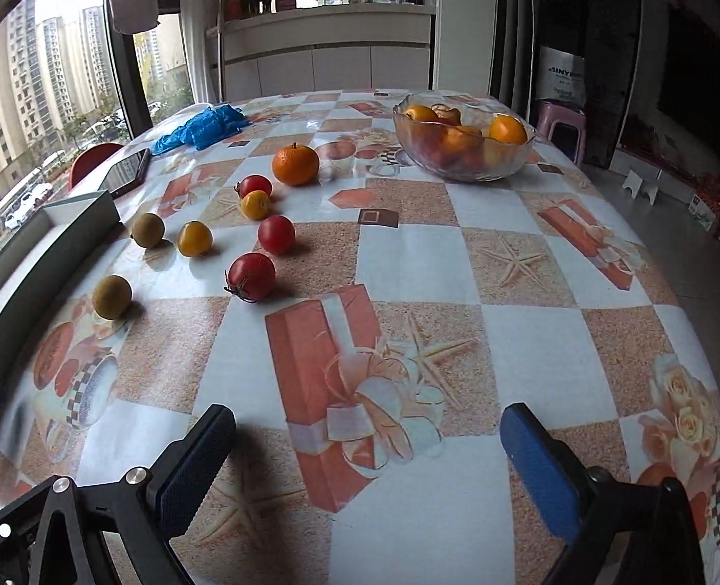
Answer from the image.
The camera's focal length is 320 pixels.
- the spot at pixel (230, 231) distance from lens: 201 millimeters.
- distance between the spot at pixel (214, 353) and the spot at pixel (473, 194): 210 millimeters.
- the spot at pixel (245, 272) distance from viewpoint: 141 millimeters.
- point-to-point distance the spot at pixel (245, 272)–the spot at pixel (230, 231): 77 millimeters.
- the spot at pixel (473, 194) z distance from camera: 227 millimeters.
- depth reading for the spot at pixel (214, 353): 133 millimeters.
